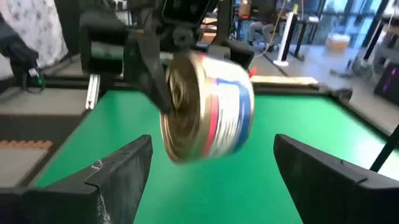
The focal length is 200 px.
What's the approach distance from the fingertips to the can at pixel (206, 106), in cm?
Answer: 2.2 cm.
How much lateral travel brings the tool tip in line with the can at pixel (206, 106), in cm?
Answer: Left: 0.6 cm.
